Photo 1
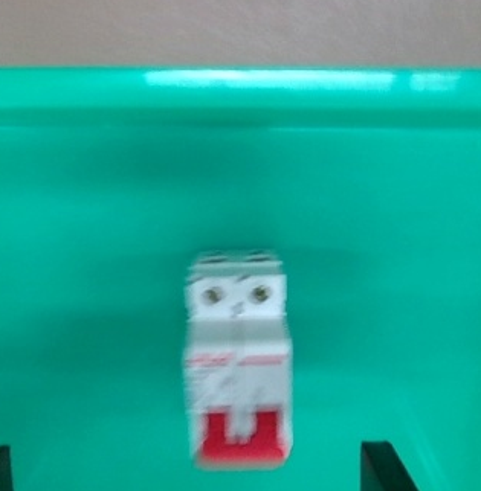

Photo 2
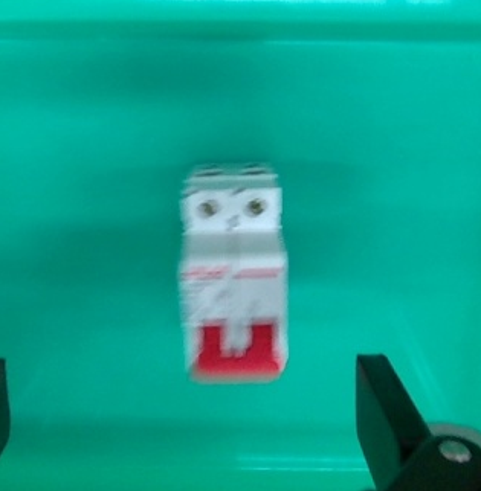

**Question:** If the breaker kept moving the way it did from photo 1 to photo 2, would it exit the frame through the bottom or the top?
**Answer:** the top

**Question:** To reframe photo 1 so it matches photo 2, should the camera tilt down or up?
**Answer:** down

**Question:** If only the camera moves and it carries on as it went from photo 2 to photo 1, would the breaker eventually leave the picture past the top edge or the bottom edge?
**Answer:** the bottom edge

